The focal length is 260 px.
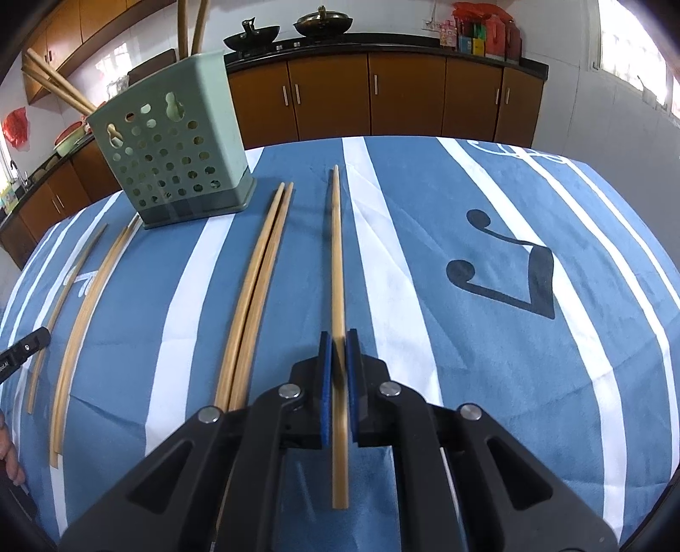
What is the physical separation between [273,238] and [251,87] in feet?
3.991

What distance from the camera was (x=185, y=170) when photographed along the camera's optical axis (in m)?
0.179

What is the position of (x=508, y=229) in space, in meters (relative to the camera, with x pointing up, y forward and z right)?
(0.039, 0.181, 0.140)

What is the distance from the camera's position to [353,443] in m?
0.098

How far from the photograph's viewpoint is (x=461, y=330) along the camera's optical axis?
12.9cm

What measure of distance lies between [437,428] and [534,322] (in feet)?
0.370

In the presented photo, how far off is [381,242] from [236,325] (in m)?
0.108

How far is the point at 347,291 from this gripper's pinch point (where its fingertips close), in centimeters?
3.7

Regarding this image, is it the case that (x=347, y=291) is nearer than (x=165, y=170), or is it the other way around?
(x=347, y=291)

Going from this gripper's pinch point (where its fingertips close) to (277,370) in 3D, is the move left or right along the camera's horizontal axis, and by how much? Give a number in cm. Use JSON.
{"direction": "left", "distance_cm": 3.2}

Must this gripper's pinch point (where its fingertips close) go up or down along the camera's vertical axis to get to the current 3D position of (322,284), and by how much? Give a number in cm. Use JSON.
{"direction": "up", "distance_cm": 3.2}

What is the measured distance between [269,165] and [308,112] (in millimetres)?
1080

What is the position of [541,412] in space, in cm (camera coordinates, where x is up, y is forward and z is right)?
(-7.1, 9.2, 10.6)

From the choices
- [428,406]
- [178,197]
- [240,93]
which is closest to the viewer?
[428,406]

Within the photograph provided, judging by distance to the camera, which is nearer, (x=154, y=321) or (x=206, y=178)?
(x=154, y=321)

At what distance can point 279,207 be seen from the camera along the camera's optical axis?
20.8 cm

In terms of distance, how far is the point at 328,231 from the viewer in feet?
0.618

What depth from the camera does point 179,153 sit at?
0.542 ft

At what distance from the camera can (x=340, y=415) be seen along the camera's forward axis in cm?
10.6

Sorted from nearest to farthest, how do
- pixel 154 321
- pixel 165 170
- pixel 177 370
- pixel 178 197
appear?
pixel 177 370 < pixel 154 321 < pixel 165 170 < pixel 178 197

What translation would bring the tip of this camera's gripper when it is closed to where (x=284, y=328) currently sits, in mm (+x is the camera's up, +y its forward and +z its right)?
(8, 9, -31)

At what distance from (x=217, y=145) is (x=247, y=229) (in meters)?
0.074

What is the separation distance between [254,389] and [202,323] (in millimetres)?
57

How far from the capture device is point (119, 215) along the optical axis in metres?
0.255

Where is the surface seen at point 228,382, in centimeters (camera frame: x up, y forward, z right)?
(-5.3, 11.5, -5.5)

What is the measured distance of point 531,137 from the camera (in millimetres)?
1219

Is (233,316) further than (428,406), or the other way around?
(233,316)
